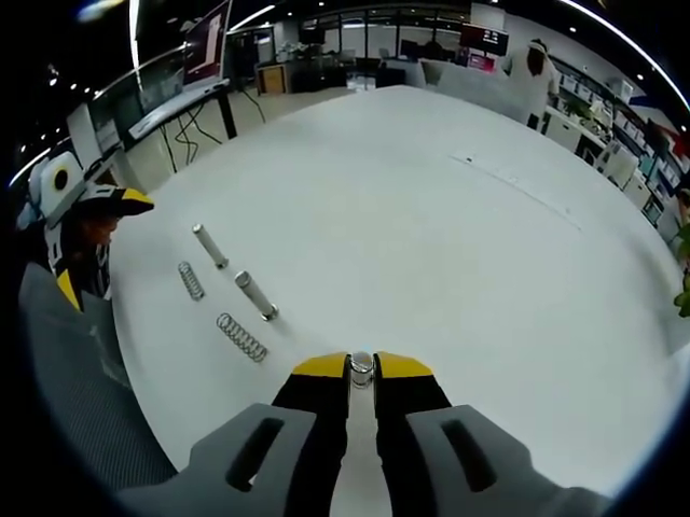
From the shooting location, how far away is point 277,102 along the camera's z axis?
3248mm

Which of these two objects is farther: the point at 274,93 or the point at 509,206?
the point at 274,93

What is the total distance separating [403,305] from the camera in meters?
0.187

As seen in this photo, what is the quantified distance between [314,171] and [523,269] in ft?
1.019

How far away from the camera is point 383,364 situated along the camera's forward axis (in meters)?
0.093

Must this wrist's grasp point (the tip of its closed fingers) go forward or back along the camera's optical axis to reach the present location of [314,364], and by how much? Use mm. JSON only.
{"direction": "back", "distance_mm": 34}

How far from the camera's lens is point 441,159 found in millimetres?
349

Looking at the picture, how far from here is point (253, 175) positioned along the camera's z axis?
332 millimetres

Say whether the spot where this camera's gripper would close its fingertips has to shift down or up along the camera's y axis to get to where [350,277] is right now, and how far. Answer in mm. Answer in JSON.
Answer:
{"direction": "up", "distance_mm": 42}

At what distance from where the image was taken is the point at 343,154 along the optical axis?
35.9cm

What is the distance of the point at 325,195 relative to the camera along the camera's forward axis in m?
0.286

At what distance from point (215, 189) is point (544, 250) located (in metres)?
0.500

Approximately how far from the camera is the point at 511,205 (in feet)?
0.902

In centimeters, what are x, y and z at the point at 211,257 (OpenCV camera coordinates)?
(-14.8, 0.3, 20.7)

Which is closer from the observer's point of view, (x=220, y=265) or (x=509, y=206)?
(x=220, y=265)

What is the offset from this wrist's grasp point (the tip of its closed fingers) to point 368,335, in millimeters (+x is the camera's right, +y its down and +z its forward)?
(8, 1, 46)

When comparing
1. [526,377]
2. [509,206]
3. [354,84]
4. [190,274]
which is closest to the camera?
[526,377]

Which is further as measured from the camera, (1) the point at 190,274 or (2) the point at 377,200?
(2) the point at 377,200

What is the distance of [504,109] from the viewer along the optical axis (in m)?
0.710

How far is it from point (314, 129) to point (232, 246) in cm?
34.3

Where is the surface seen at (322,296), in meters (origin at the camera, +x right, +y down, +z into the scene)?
(-0.027, 0.036, 0.195)

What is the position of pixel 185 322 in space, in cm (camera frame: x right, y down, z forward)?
(-16.7, 6.7, 17.6)

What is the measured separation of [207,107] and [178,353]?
4.667 metres

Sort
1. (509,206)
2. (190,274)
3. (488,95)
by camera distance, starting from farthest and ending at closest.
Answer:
(488,95)
(509,206)
(190,274)

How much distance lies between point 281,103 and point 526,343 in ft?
13.958

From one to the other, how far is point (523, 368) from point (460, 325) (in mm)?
76

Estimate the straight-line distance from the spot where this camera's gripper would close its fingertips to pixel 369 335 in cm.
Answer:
4.7
